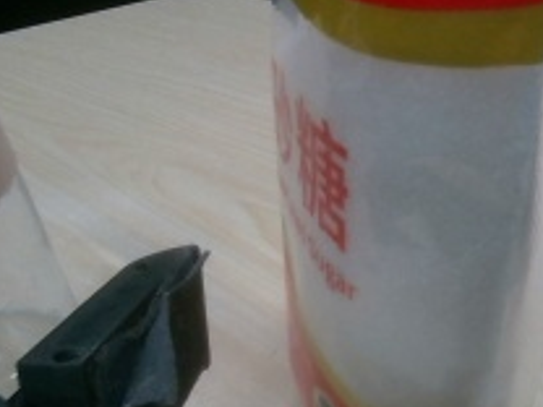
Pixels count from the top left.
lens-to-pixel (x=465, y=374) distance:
94 millimeters
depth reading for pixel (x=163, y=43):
593 millimeters
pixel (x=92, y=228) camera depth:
311 millimeters
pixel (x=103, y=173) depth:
365 millimeters
